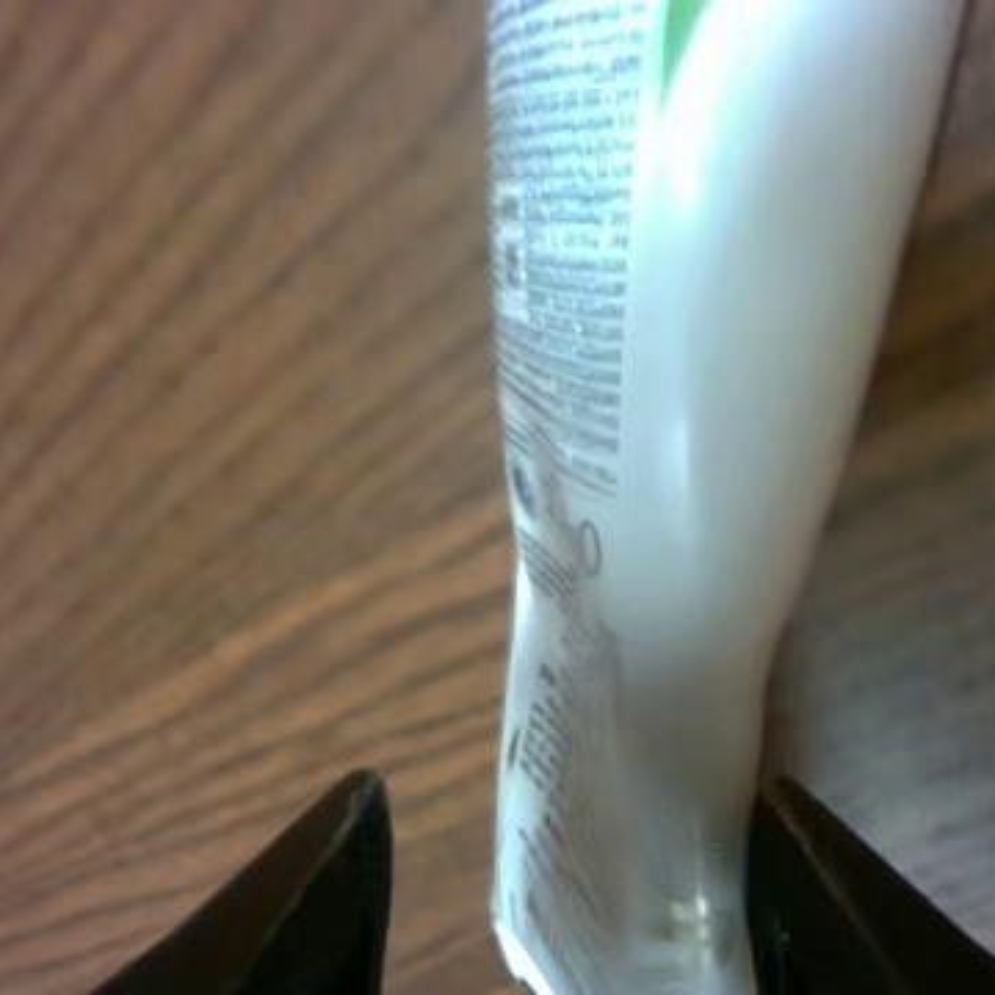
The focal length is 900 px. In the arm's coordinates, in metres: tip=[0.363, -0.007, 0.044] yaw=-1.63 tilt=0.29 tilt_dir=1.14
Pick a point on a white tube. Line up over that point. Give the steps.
White tube: pixel (653, 415)
Going straight down, the gripper lands at: (654, 609)
Gap right in the picture ≈ 0.004 m
Gap up in the picture ≈ 0.038 m
Picture right, in the arm's axes = (cos(yaw), sin(yaw)) = (cos(-1.63), sin(-1.63)) = (-0.059, -0.998)
Picture up, in the arm's axes = (-sin(yaw), cos(yaw)) = (0.998, -0.059)
Move = gap right · picture right + gap up · picture up = 0.004 · (-0.059, -0.998) + 0.038 · (0.998, -0.059) = (0.038, -0.006) m
Goal = tip + move = (0.363, -0.007) + (0.038, -0.006) = (0.401, -0.013) m
Distance to move = √(0.038² + (-0.006)²) = 0.038 m
Lined up before the move (within 0.02 m)? 0.038 ≥ 0.02, so no
